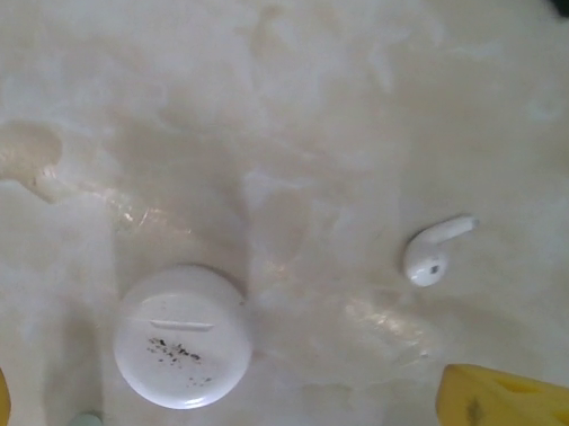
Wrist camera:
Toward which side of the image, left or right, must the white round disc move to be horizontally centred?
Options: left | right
right
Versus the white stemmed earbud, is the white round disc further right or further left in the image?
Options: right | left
left
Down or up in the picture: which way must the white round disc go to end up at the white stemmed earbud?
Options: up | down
up
